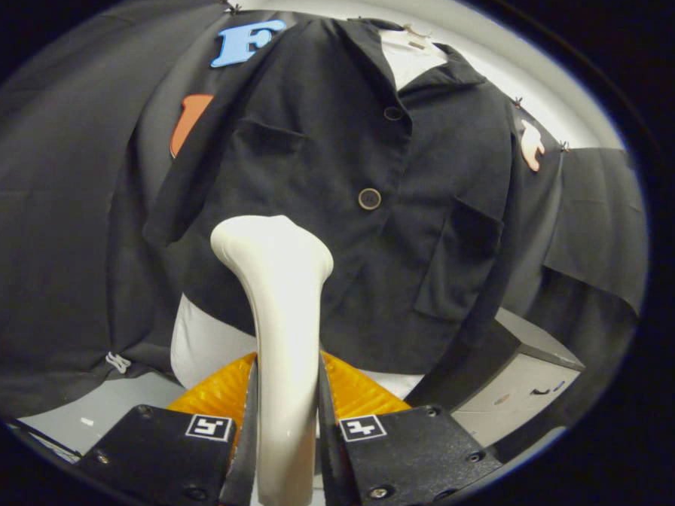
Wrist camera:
Q1. Taking the surface at (309, 143) as the reference, how far behind it is the surface at (449, 361) in depth? I need it in inches.
A1. Roughly 4 inches.

Q2. What distance is the surface at (252, 364) from the camera at? I need it in inches.
A2. Roughly 4 inches.

Q3. is the surface at (270, 128) further away than 6 inches from cam
(yes/no)
A3. Yes.

